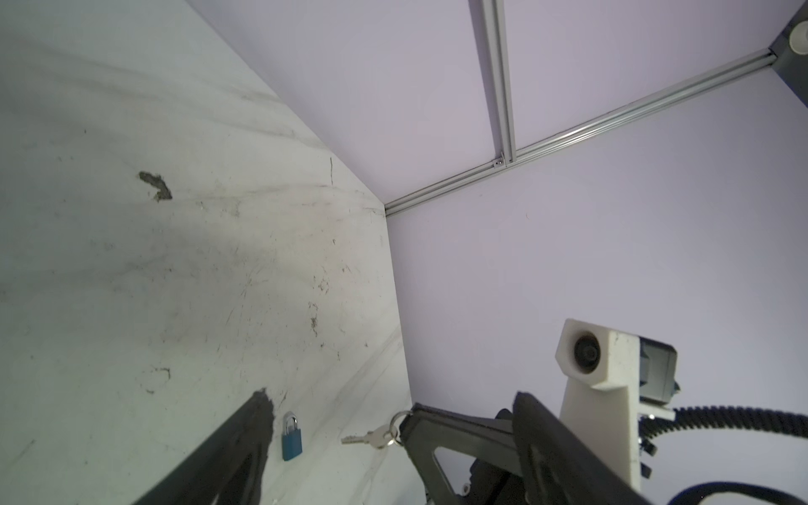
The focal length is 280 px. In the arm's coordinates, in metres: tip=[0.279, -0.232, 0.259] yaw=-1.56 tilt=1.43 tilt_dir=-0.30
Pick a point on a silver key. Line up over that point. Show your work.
Silver key: at (385, 439)
Where the gripper would land: (14, 474)
Offset right in the image ≈ 0.051 m
Offset up in the image ≈ 0.005 m
Image right, in the arm's axes = (cos(yaw), sin(yaw)) = (cos(-1.56), sin(-1.56)) = (0.011, -1.000)
Image up, in the arm's axes = (-sin(yaw), cos(yaw)) = (1.000, 0.011)
Move = offset right · image right + offset up · image up = 0.051 · (0.011, -1.000) + 0.005 · (1.000, 0.011) = (0.006, -0.051) m
Target = tip + move = (0.279, -0.232) + (0.006, -0.051) = (0.285, -0.283) m
Distance to move = √(0.006² + (-0.051)²) = 0.051 m
Lined up already (within 0.02 m)? 0.051 ≥ 0.02, so no
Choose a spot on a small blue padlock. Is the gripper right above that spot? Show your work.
Small blue padlock: at (290, 439)
Where the gripper would land: (14, 474)
Offset right in the image ≈ 0.204 m
Offset up in the image ≈ 0.054 m
Image right, in the arm's axes = (cos(yaw), sin(yaw)) = (cos(-1.56), sin(-1.56)) = (0.011, -1.000)
Image up, in the arm's axes = (-sin(yaw), cos(yaw)) = (1.000, 0.011)
Move = offset right · image right + offset up · image up = 0.204 · (0.011, -1.000) + 0.054 · (1.000, 0.011) = (0.056, -0.203) m
Target = tip + move = (0.279, -0.232) + (0.056, -0.203) = (0.335, -0.435) m
Distance to move = √(0.056² + (-0.203)²) = 0.211 m
Lined up (within 0.02 m)? 0.211 ≥ 0.02, so no
